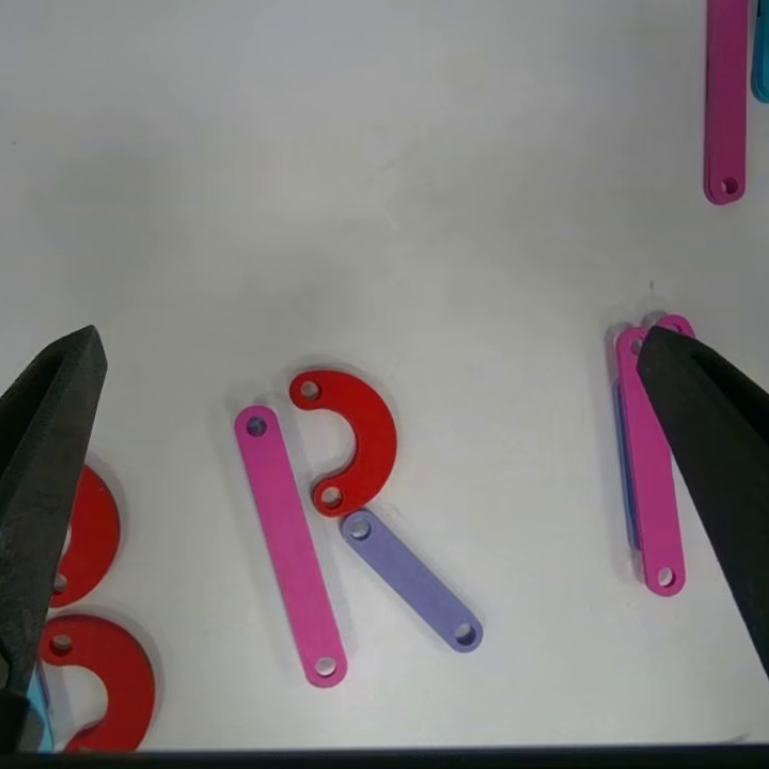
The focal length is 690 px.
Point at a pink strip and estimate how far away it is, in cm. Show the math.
Position in the image: (309, 610)
Edges: (251, 407), (330, 685)
Apparent span = √((330 − 251)² + (685 − 407)²) = 289 px
Real span ≈ 13.1 cm
Distance from the camera = focal length × real span / apparent span = 690 × 13.1 / 289 = 31.3 cm
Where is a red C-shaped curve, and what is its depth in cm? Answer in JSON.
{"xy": [332, 391], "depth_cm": 32.4}
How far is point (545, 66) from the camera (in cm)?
34.8
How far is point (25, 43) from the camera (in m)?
0.324
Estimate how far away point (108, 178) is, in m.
0.324
